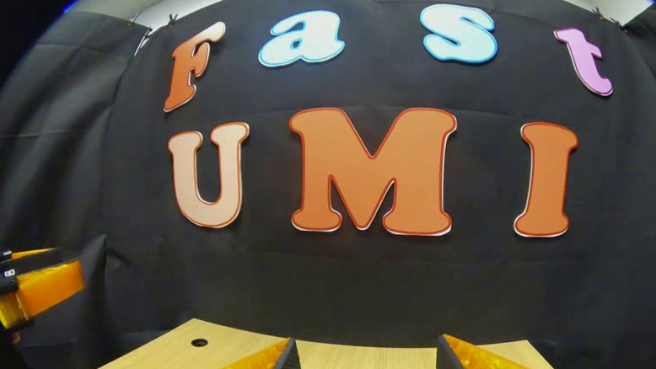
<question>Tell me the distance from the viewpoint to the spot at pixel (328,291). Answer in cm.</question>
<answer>61.2 cm</answer>
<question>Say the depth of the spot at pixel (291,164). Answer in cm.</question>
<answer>62.1 cm</answer>
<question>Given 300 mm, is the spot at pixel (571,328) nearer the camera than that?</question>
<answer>no</answer>
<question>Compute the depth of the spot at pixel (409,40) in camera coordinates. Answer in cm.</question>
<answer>55.1 cm</answer>
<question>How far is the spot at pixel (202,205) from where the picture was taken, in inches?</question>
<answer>27.1 in</answer>
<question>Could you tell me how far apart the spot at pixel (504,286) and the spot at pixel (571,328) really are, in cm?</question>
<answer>33.2 cm</answer>
